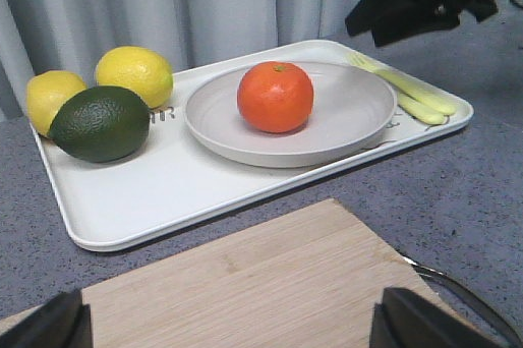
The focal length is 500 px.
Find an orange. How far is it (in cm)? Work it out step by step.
Position in the image: (275, 90)
Opposite edges: (237, 97), (313, 97)
Size in pixels = 313 - 237 = 76 px
Physical size ≈ 6.9 cm
Distance from the camera = focal length × physical size / size in pixels = 500 × 6.9 / 76 = 45.4 cm
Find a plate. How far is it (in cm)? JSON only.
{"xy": [354, 106], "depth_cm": 50.9}
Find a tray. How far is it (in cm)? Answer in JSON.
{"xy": [119, 205], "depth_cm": 40.4}
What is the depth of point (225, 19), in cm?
63.1
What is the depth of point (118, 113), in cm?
42.3
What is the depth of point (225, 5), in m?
0.62
